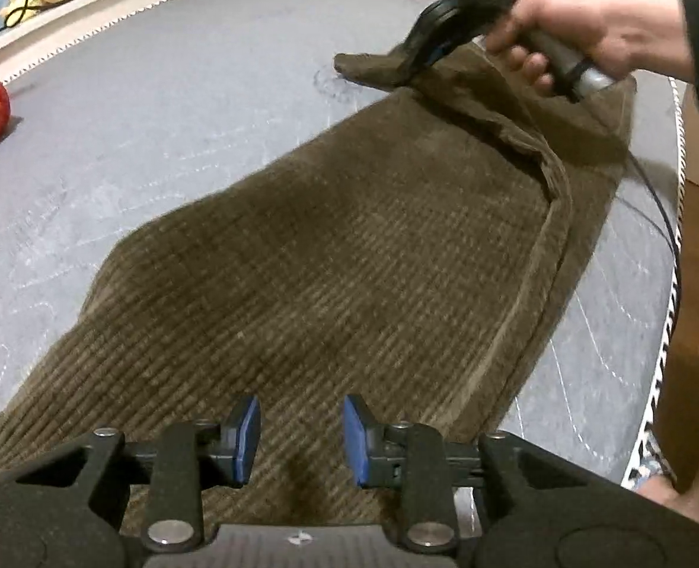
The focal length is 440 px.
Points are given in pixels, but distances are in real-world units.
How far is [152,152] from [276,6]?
72.6cm

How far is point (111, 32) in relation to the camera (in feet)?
3.530

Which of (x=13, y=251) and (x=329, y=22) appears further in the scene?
(x=329, y=22)

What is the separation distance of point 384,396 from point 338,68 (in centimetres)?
49.5

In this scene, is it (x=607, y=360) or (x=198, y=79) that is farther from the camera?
(x=198, y=79)

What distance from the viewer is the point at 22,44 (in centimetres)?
93.6

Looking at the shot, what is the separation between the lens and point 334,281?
0.281 m

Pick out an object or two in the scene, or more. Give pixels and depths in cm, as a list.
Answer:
- grey mattress [108,137]: 52.5 cm

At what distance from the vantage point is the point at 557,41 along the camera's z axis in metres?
0.307

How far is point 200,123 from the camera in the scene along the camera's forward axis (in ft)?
1.675

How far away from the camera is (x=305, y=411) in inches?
8.91

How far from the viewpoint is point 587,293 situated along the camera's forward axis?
28.7 centimetres

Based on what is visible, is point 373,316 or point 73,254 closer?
point 373,316

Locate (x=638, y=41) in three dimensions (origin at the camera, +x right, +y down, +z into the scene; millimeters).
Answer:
(246, -200, 267)

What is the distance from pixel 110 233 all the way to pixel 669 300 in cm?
48.7

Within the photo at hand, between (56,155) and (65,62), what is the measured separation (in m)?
0.696

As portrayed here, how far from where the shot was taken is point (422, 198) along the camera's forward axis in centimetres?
34.0

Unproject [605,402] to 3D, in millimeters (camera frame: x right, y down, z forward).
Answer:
(158, 70, 230)
